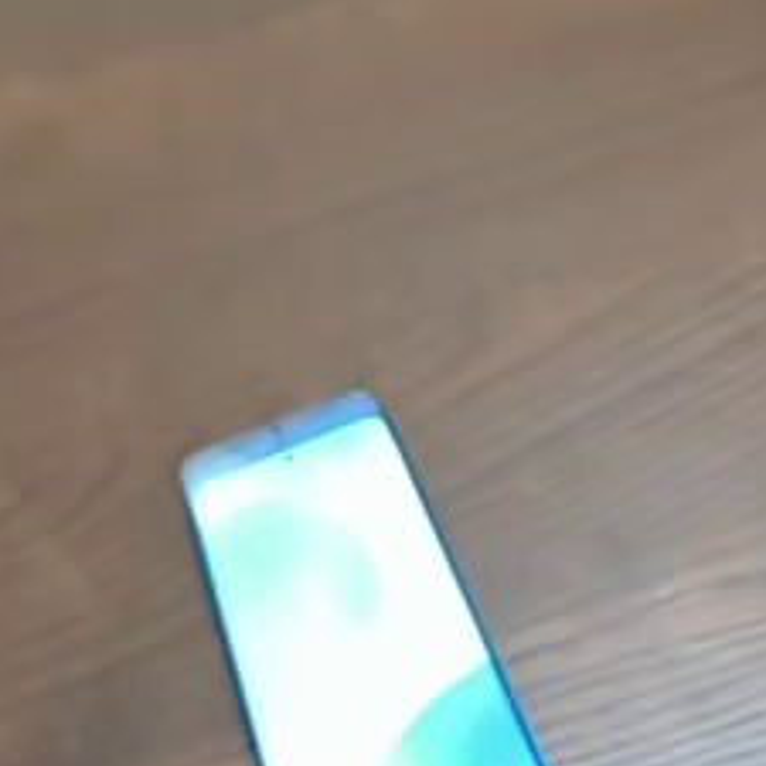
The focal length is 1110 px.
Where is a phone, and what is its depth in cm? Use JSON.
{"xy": [393, 733], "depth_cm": 31.5}
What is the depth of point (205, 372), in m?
0.426
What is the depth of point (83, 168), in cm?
51.5
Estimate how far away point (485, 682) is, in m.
0.322
